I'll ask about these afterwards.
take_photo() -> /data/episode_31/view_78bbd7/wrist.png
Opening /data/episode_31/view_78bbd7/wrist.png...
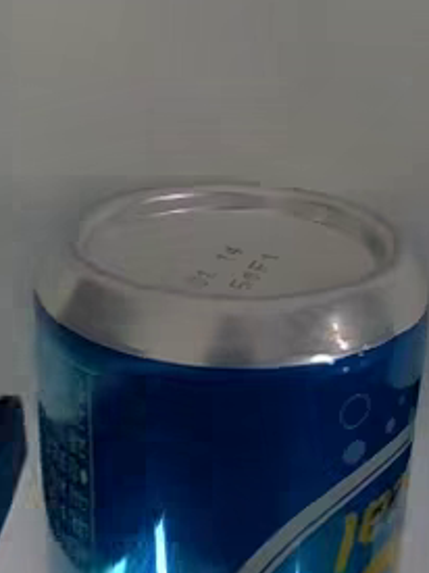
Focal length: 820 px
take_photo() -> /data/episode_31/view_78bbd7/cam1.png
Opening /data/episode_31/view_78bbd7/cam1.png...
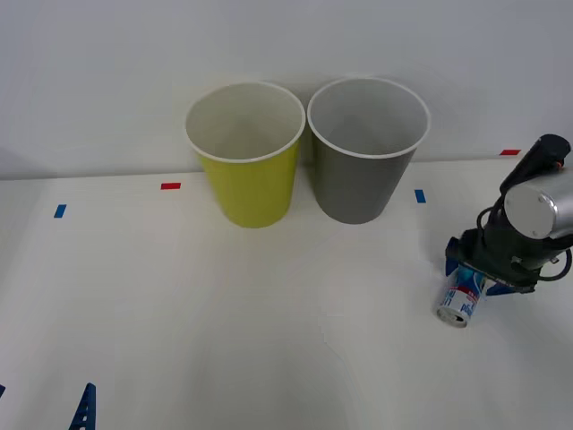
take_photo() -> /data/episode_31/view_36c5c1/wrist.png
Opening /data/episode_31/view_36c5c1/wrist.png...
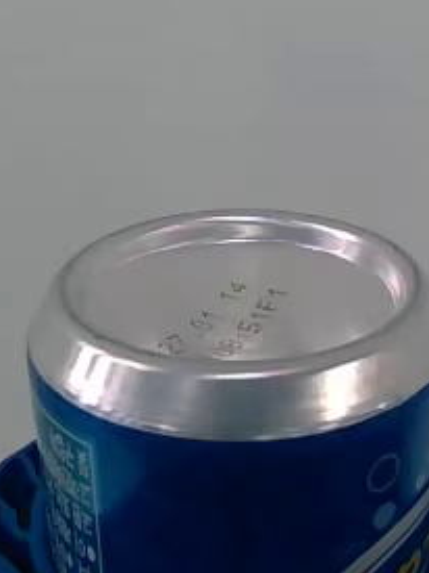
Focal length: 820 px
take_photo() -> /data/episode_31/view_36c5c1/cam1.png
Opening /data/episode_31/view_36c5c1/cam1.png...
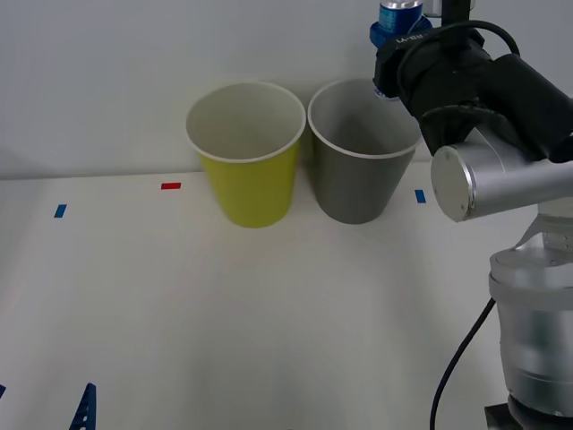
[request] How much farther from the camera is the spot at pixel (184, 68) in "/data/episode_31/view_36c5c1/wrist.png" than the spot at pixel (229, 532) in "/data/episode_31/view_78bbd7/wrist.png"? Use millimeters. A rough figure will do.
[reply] 95 millimetres
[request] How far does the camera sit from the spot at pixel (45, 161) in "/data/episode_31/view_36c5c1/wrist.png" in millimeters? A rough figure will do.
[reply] 232 millimetres
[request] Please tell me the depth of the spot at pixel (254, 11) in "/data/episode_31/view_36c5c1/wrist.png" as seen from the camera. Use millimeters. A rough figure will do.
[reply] 200 millimetres
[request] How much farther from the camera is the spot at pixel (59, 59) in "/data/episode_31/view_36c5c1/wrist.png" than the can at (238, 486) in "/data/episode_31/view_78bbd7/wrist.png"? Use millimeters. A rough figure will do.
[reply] 102 millimetres
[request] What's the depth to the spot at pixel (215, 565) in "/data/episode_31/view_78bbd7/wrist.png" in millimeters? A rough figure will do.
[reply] 116 millimetres
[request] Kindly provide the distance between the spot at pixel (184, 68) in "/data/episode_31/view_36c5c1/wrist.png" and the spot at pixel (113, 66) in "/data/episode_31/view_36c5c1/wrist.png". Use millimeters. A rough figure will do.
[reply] 19 millimetres
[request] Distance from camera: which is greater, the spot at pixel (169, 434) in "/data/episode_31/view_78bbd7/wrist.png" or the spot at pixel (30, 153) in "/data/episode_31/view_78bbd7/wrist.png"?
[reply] the spot at pixel (30, 153) in "/data/episode_31/view_78bbd7/wrist.png"
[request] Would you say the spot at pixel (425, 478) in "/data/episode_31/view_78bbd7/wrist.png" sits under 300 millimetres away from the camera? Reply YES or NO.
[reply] YES
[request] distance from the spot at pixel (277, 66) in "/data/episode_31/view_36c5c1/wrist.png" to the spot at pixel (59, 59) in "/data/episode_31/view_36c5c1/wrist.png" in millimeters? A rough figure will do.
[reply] 59 millimetres
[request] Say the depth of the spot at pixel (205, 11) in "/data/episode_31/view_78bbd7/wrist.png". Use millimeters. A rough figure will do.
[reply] 123 millimetres
